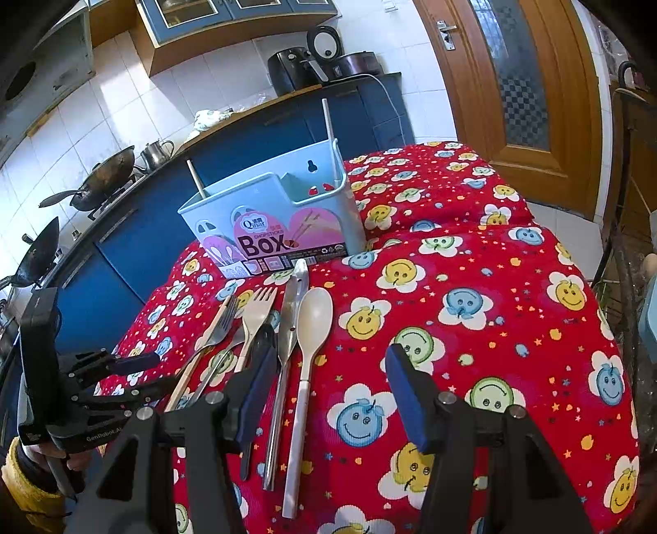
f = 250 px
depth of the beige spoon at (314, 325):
7 inches
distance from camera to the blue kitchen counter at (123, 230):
21 inches
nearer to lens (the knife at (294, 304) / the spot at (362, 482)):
The spot at (362, 482)
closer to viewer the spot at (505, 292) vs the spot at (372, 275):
The spot at (505, 292)
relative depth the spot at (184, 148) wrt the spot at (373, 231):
11 inches
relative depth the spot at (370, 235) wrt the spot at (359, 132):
-29 inches
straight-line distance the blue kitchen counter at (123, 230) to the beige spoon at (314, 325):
28 inches
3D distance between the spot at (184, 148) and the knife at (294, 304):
27 inches
